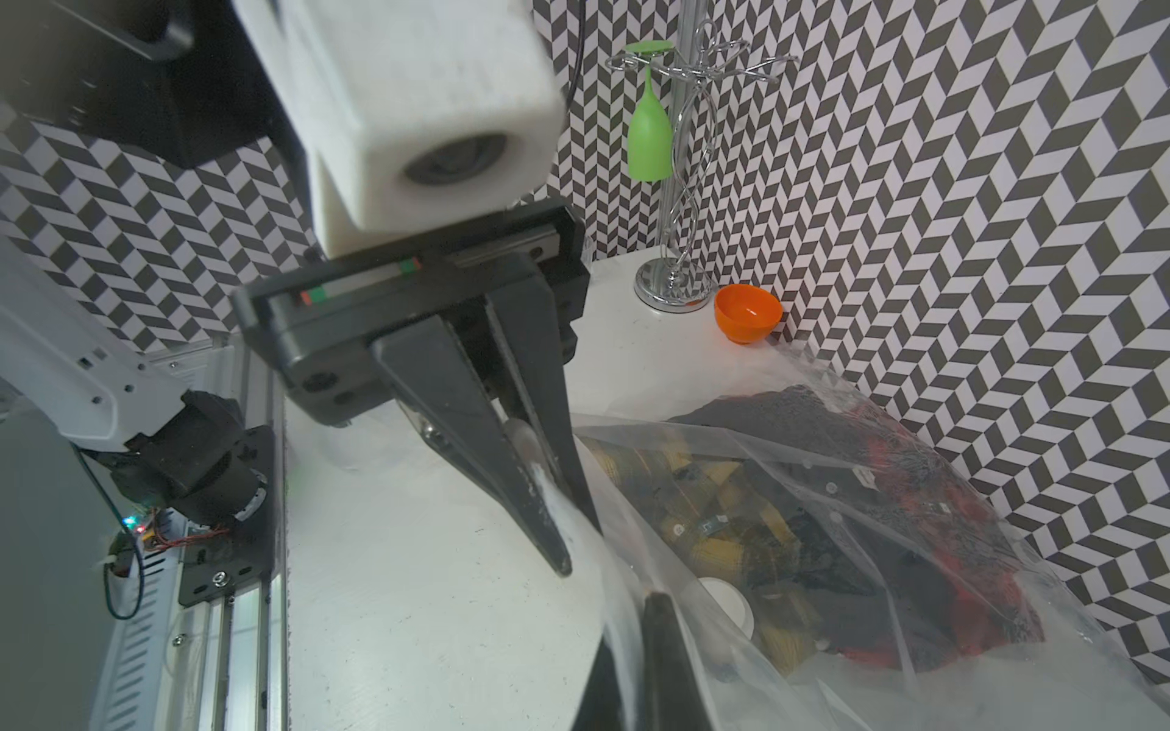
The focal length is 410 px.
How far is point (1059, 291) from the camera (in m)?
0.37
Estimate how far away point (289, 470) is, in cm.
48.0
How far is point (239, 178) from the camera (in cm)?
51.0
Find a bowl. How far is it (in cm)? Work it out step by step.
Position in the image: (749, 310)
Opposite edges: (715, 314), (782, 314)
Apparent size = 782 - 715 = 67 px
Physical size ~ 10.3 cm
Depth = focal length * physical size / apparent size = 410 * 10.3 / 67 = 63.0 cm
